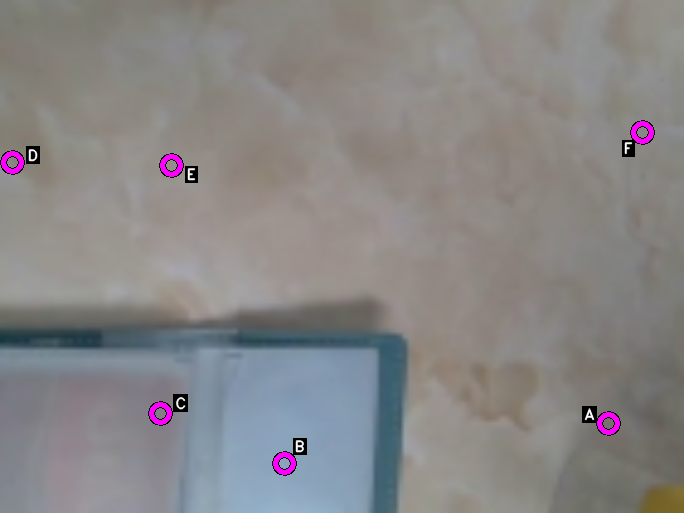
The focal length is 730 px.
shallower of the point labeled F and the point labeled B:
The point labeled B
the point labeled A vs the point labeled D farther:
The point labeled A
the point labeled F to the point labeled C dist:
10.1 in
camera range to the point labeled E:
8.2 in
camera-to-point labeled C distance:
7.9 in
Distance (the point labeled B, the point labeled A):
7.1 in
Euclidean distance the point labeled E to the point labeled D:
1.8 in
